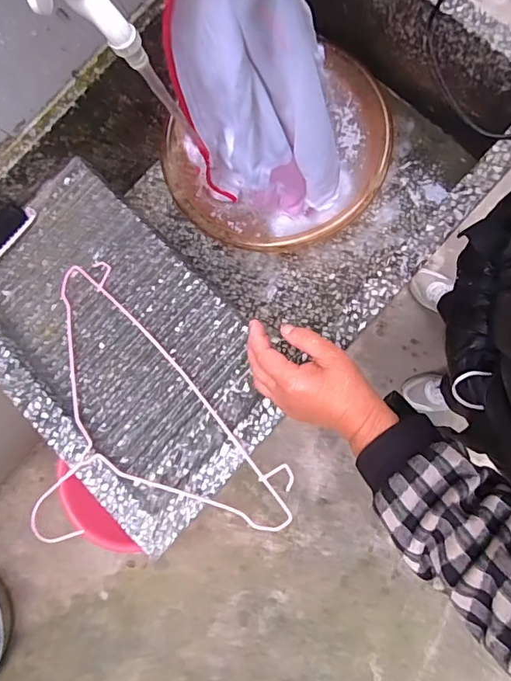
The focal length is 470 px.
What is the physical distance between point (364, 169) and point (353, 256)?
0.13 m

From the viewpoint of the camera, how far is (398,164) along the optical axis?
67.7cm

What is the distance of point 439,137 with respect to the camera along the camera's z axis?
66.8 centimetres

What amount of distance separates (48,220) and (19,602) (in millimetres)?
1198

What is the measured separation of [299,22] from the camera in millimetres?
349

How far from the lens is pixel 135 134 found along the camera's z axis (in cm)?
67.8

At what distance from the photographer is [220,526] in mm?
1330

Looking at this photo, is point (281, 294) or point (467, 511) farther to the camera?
point (281, 294)

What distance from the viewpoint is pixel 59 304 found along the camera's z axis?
0.60 metres

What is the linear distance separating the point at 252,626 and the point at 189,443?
3.352 feet

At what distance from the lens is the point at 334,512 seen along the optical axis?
1.29 m

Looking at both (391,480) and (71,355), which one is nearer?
(391,480)

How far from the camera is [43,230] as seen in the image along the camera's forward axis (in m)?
0.63

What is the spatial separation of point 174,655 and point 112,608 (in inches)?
7.89

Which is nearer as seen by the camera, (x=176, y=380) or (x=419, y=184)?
(x=176, y=380)

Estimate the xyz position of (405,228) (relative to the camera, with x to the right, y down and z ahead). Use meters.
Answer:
(0.229, -0.174, 0.671)

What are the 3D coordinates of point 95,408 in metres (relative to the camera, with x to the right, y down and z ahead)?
(-0.170, 0.066, 0.557)

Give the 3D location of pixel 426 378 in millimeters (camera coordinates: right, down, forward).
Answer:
(461, 86, 1222)

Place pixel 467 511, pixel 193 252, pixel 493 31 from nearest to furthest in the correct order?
pixel 467 511 < pixel 493 31 < pixel 193 252

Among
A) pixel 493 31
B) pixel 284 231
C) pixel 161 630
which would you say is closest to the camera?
pixel 493 31

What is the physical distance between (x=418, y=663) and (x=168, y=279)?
4.124 ft

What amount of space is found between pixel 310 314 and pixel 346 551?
2.700 feet

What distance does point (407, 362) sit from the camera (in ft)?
4.09
